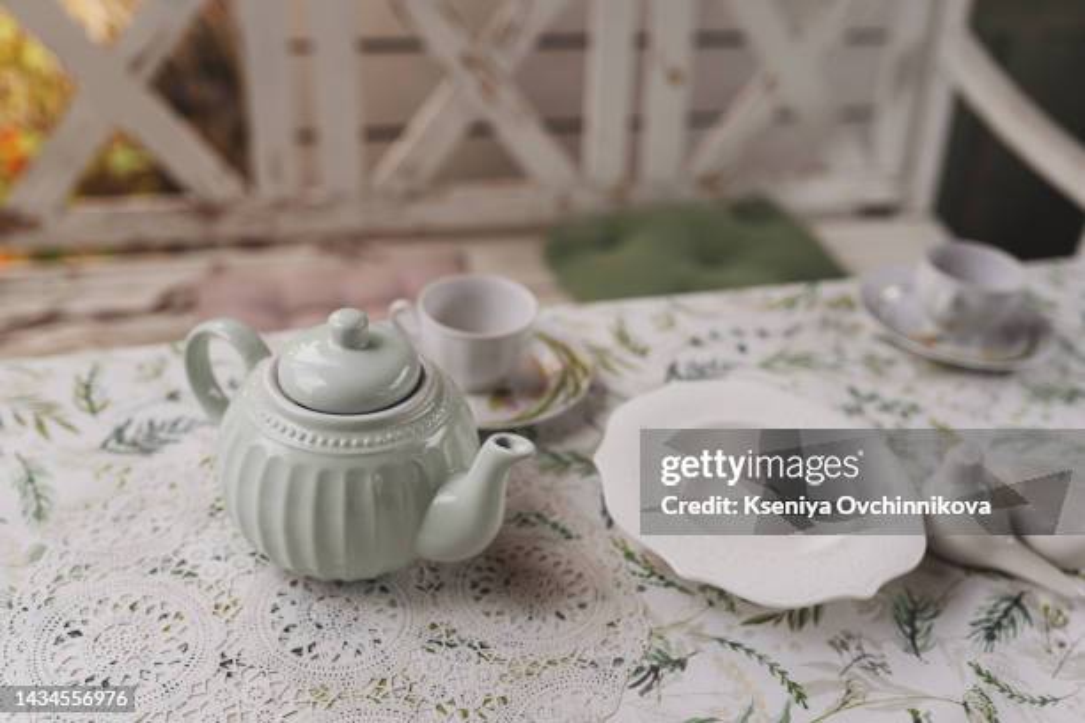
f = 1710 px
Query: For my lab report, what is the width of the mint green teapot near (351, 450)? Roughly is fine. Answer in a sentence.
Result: The breadth of the mint green teapot near (351, 450) is about 22 centimeters.
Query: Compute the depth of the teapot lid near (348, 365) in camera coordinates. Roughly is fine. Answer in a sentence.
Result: The estimated depth of the teapot lid near (348, 365) from the camera is 105 centimeters.
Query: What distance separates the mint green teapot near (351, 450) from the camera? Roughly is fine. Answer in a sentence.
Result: Along the camera's viewing axis, the mint green teapot near (351, 450) is 105 centimeters out.
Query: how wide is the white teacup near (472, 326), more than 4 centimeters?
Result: yes
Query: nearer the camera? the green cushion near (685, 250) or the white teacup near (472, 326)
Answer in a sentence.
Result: Of the green cushion near (685, 250) and the white teacup near (472, 326), nearest the camera position is the white teacup.
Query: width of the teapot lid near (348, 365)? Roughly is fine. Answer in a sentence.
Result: To fit around the teapot lid near (348, 365), the fingers should spread 9 centimeters.
